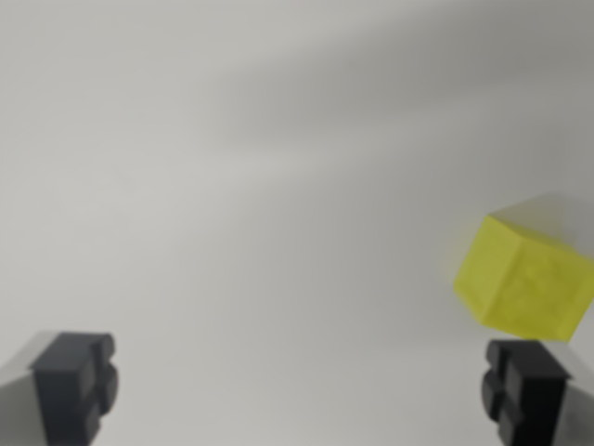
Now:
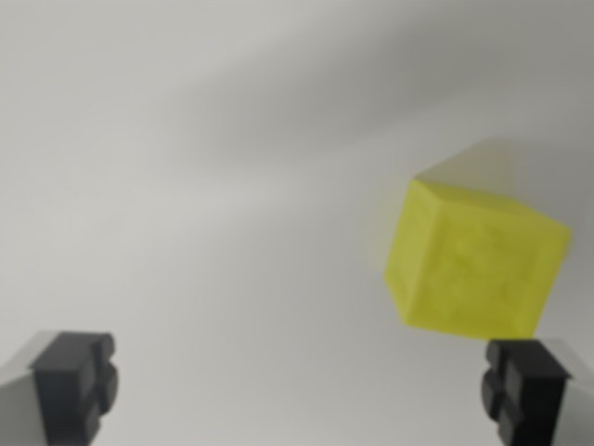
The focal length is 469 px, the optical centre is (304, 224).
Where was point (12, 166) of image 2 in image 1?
[184, 166]
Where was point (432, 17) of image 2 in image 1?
[522, 101]
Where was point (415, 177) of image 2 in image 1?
[489, 215]
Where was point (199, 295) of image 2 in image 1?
[305, 283]
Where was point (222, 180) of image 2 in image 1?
[342, 198]
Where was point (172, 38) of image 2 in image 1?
[328, 89]
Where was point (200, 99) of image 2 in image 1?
[338, 136]
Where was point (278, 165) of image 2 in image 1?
[387, 192]
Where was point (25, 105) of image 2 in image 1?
[205, 122]
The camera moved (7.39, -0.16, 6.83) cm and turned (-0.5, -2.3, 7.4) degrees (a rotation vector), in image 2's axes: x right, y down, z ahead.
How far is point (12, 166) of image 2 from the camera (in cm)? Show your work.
Match in image 1: (184, 166)
Lens distortion: small
Corrected for the turn = (184, 166) rotated by (0.5, 2.3, -7.4) degrees = (197, 177)
Shift in x = 197 - 12 = 185 px
Pixels from centre = 197 - 304 = -107 px
Depth = (focal length * move right - pixels from centre * move ahead) / shift = (469 * 7.39 - (-107) * 6.83) / 185 = (3465.91 - (-730.81)) / 185 = 4196.72 / 185 = 22.7 cm
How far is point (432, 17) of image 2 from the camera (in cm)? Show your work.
Match in image 1: (522, 101)
Lens distortion: small
Corrected for the turn = (522, 101) rotated by (0.5, 2.3, -7.4) degrees = (527, 65)
Shift in x = 527 - 432 = 95 px
Pixels from centre = 527 - 304 = 223 px
Depth = (focal length * move right - pixels from centre * move ahead) / shift = (469 * 7.39 - 223 * 6.83) / 95 = (3465.91 - 1523.09) / 95 = 1942.82 / 95 = 20.5 cm
